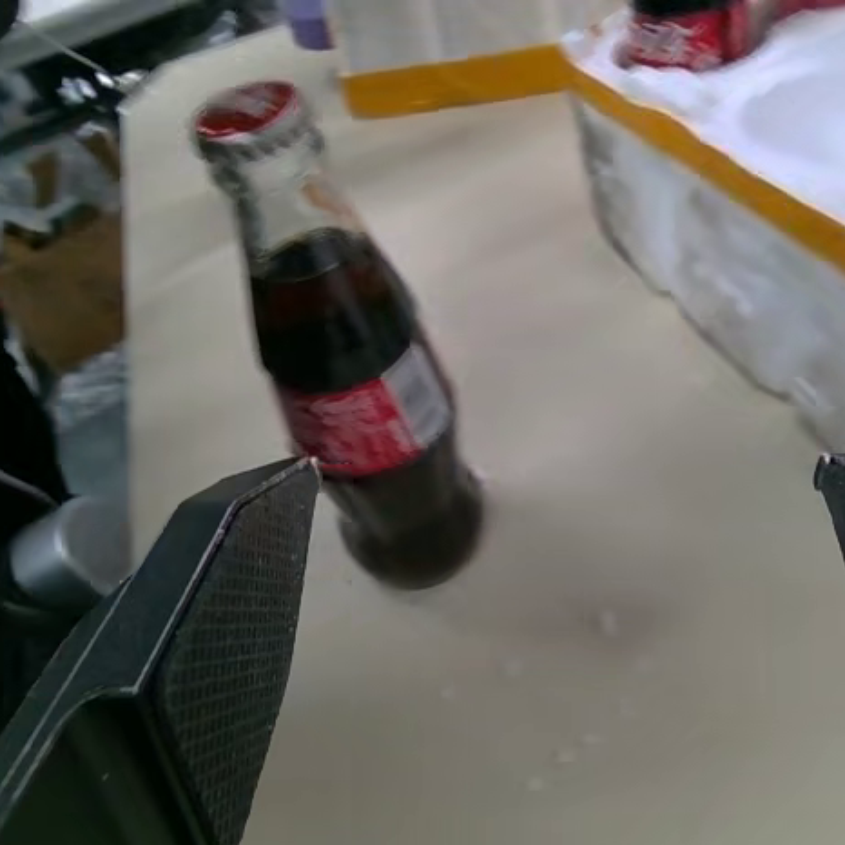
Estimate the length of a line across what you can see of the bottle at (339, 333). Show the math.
Real size ≈ 4.6 cm
Edges: (263, 365), (414, 304)
Apparent size = √((414 − 263)² + (365 − 304)²) = 163 px
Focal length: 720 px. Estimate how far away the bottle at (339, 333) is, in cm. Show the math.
Depth = focal length × real size / apparent size = 720 × 4.6 / 163 = 20.3 cm
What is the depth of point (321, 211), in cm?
17.8
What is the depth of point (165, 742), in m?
0.059
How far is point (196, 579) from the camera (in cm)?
6.6
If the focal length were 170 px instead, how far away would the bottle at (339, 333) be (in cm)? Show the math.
Depth = focal length × real size / apparent size = 170 × 4.6 / 163 = 4.8 cm
